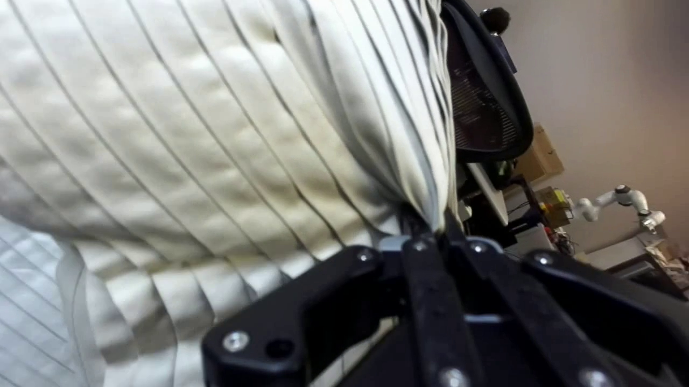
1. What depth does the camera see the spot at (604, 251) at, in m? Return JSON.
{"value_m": 3.54}
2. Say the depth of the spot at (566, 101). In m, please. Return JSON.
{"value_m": 3.24}
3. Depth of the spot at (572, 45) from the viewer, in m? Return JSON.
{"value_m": 3.12}
